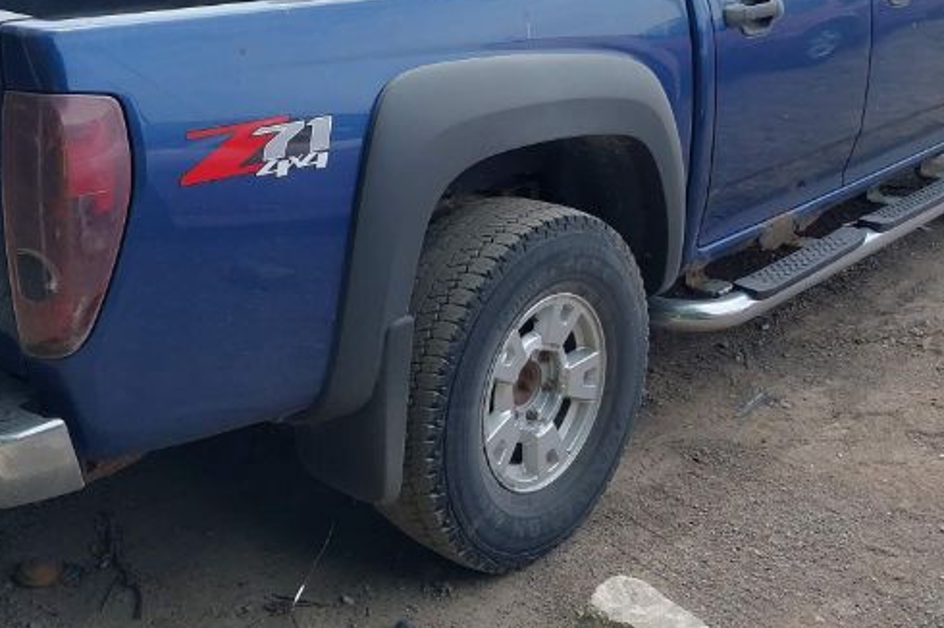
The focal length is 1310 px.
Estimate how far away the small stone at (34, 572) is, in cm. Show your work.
Endpoints: (12, 575), (62, 575)
Physical size ≈ 11.5 cm
Size in the image = 62 - 12 = 50 px
Distance = focal length × physical size / size in the image = 1310 × 11.5 / 50 = 301.3 cm
